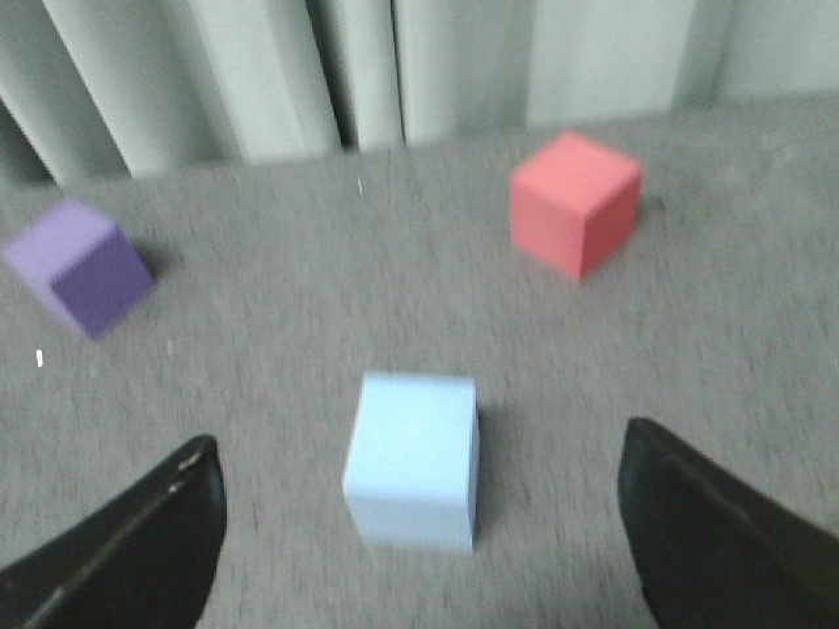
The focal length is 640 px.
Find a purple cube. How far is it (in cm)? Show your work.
Location: (76, 261)
Opposite edges: (40, 300), (120, 231)
Apparent size = √((120 − 40)² + (300 − 231)²) = 106 px
True size ≈ 7.4 cm
Depth = focal length × true size / apparent size = 640 × 7.4 / 106 = 44.7 cm
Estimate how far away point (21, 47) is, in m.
0.527
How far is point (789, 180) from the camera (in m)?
0.487
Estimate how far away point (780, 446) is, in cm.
35.3
